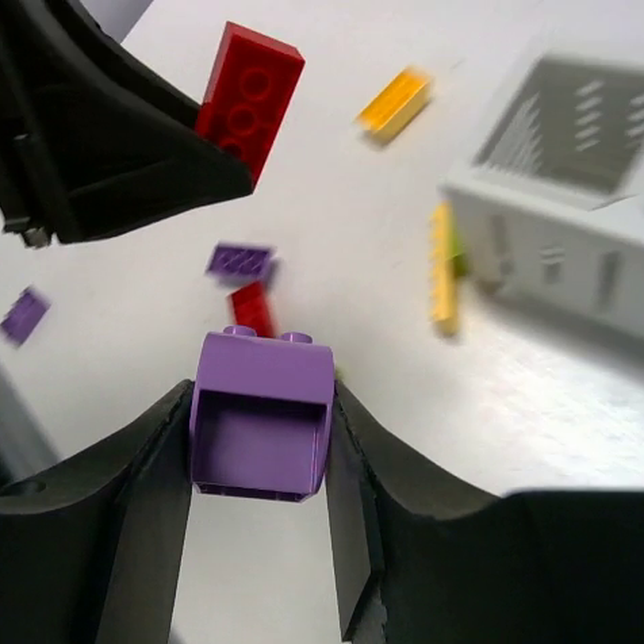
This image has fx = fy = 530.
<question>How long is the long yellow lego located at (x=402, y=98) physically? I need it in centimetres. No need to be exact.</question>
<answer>around 7 centimetres</answer>
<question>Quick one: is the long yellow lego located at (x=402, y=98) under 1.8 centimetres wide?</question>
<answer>no</answer>
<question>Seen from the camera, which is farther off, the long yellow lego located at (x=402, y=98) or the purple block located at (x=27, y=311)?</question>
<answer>the purple block</answer>
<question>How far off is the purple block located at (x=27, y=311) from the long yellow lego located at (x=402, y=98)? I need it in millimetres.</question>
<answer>around 470 millimetres</answer>
